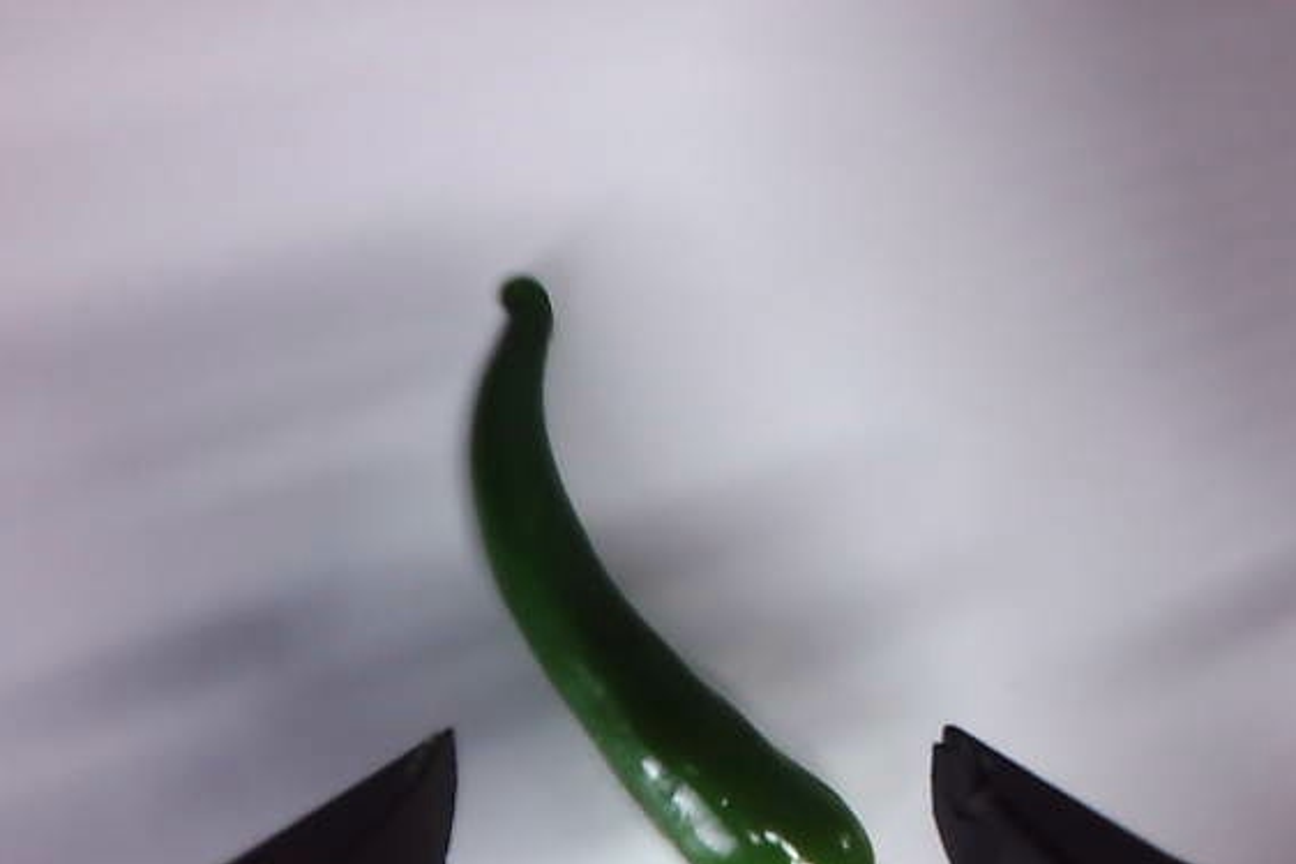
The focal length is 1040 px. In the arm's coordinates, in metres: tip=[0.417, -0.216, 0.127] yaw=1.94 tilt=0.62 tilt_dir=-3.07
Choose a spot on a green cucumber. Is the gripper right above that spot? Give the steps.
Green cucumber: pixel (637, 657)
Going straight down, the gripper lands at: (610, 782)
Offset right in the image ≈ 0.004 m
Offset up in the image ≈ 0.025 m
Image right, in the arm's axes = (cos(yaw), sin(yaw)) = (cos(1.94), sin(1.94)) = (-0.361, 0.933)
Image up, in the arm's axes = (-sin(yaw), cos(yaw)) = (-0.933, -0.361)
Move = offset right × image right + offset up × image up = 0.004 × (-0.361, 0.933) + 0.025 × (-0.933, -0.361) = (-0.025, -0.005) m
New position = tip + move = (0.417, -0.216) + (-0.025, -0.005) = (0.392, -0.221) m
Distance to move = √((-0.025)² + (-0.005)²) = 0.025 m
Lined up (within 0.02 m)? 0.025 ≥ 0.02, so no
